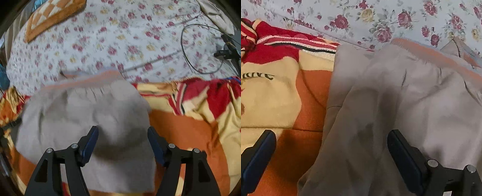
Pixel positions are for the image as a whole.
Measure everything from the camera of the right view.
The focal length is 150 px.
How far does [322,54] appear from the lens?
240 millimetres

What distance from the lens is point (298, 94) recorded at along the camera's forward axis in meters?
0.172

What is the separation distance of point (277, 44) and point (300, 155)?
0.670 feet

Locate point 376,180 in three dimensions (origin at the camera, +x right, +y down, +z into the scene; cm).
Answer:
(1.3, 5.9, 9.9)

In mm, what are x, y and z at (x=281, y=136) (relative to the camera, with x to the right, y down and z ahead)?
(-76, 39, 133)

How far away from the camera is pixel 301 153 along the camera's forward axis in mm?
132

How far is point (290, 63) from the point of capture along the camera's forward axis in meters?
0.196

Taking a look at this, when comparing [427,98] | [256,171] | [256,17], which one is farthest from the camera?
[256,17]

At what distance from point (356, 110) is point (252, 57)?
0.214 m

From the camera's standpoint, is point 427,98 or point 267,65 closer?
point 427,98

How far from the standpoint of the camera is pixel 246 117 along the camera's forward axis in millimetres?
133

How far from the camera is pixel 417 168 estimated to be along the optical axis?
0.075 meters

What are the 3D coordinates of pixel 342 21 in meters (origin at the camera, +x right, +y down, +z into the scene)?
(-0.028, -0.130, 0.239)

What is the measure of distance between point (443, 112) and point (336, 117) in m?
0.103

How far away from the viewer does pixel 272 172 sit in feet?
0.374

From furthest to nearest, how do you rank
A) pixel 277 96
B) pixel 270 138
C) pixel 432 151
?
pixel 277 96 → pixel 432 151 → pixel 270 138

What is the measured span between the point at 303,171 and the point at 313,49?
0.644 feet

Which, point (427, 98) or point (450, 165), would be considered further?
point (427, 98)

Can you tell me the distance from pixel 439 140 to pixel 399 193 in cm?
5.6

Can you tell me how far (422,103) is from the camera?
0.456 feet

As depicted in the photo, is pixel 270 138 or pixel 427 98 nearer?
pixel 270 138

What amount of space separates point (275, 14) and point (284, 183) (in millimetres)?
285

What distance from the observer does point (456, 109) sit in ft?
0.465
